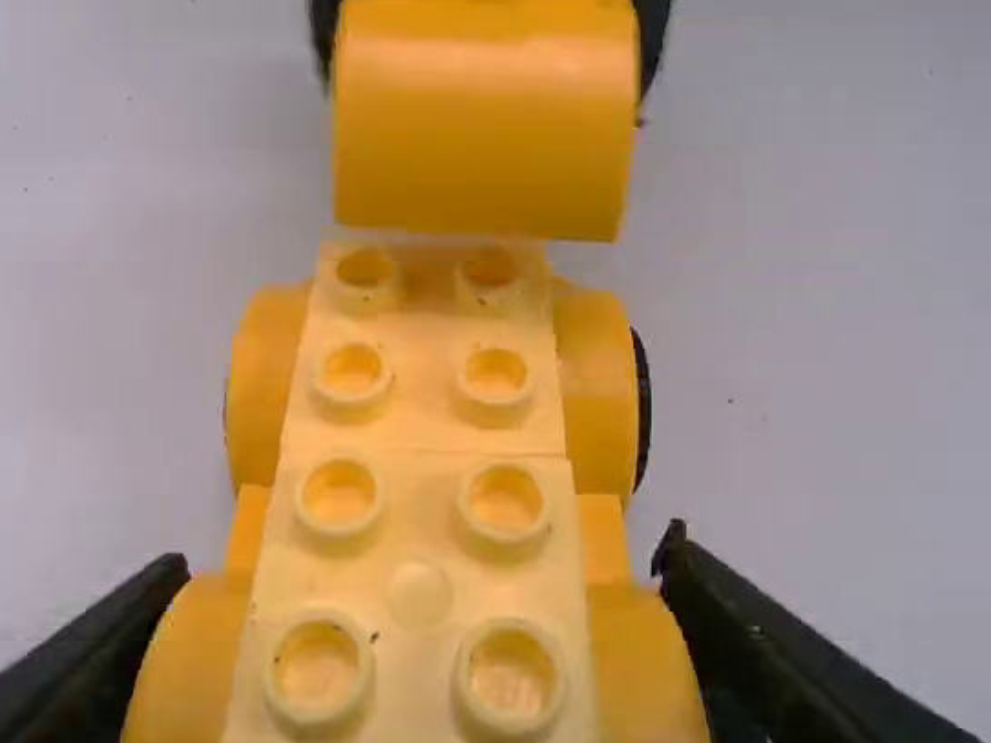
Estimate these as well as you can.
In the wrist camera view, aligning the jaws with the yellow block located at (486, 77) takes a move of 0.6 centimeters to the right and 6.3 centimeters up.
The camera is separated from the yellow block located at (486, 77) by 7.3 centimeters.
